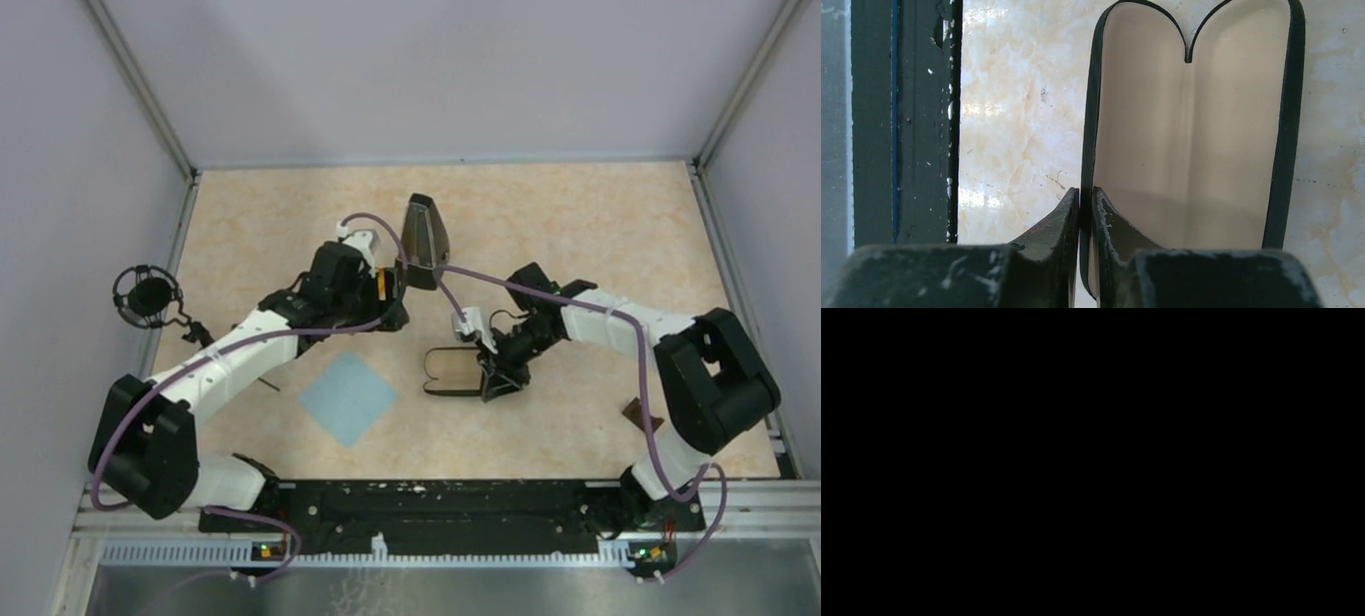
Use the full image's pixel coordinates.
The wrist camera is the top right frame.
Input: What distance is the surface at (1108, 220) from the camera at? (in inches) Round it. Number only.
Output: 4
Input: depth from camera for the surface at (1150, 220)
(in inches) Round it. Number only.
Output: 6
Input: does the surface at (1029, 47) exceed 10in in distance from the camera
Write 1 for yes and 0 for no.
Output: 0
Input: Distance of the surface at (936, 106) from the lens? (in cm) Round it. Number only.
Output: 23
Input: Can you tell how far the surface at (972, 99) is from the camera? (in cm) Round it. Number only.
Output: 22
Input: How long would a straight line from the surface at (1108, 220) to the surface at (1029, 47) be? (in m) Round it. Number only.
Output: 0.15
